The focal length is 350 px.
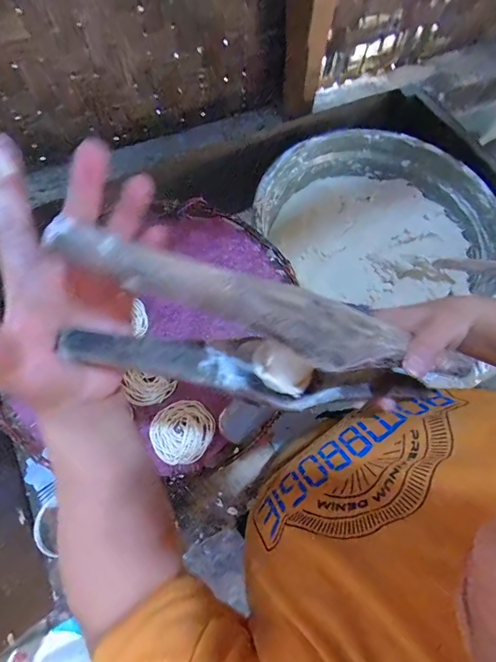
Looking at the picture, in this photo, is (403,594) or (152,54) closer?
(403,594)

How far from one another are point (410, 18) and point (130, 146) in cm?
66.0

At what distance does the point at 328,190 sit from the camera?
2.236 feet

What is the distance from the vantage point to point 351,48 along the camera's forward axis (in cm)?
74.8

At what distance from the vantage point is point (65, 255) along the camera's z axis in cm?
16.9

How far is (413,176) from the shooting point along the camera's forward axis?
668 millimetres

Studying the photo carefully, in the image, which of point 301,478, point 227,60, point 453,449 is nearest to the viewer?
point 453,449

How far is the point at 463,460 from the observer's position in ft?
0.809

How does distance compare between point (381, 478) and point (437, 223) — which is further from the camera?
point (437, 223)

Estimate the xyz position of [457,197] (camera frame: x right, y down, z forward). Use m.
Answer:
(0.385, -0.244, 0.634)

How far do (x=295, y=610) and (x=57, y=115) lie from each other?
2.464 feet

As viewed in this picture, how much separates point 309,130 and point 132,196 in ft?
2.082

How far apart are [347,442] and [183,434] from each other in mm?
179

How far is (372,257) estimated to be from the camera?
62.3 centimetres

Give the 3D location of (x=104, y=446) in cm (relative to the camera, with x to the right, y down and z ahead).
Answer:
(-9.9, 7.9, 23.7)

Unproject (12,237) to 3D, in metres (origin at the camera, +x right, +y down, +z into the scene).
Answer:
(-0.125, -0.049, 0.183)

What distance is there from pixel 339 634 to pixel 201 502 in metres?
0.405

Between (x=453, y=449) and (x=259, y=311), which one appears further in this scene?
(x=453, y=449)

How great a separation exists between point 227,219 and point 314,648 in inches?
18.37

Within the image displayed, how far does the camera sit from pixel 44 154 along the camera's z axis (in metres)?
0.640

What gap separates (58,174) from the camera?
25.87 inches

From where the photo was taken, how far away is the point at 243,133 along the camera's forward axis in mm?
743

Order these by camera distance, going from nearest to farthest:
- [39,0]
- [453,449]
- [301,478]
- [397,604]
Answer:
1. [397,604]
2. [453,449]
3. [301,478]
4. [39,0]
